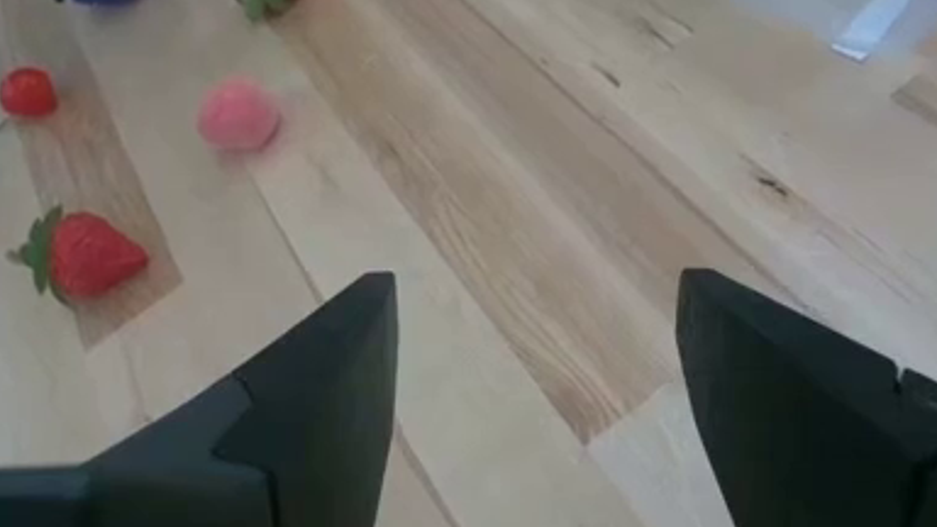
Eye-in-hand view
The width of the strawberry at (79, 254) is 4.0 cm.
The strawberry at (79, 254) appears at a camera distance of 30.6 cm.
